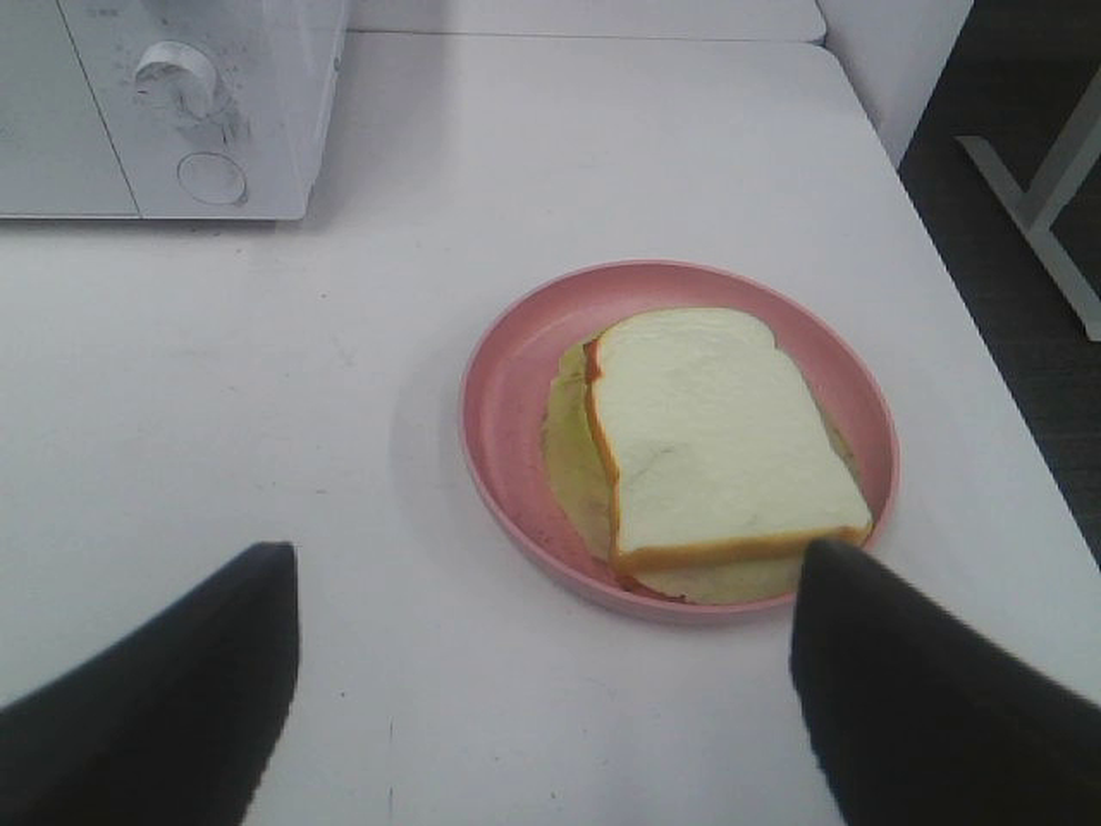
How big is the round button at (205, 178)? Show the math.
Real size ≈ 3.5 cm
Edge pixels: (179, 178), (245, 178)
Apparent size = 245 − 179 = 66 px
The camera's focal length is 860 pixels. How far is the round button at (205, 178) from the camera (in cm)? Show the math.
Depth = focal length × real size / apparent size = 860 × 3.5 / 66 = 45.6 cm
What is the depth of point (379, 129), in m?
0.60
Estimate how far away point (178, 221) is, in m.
0.53
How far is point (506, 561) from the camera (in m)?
0.39
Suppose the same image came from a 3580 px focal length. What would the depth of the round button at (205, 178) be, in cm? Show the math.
Depth = focal length × real size / apparent size = 3580 × 3.5 / 66 = 189.8 cm
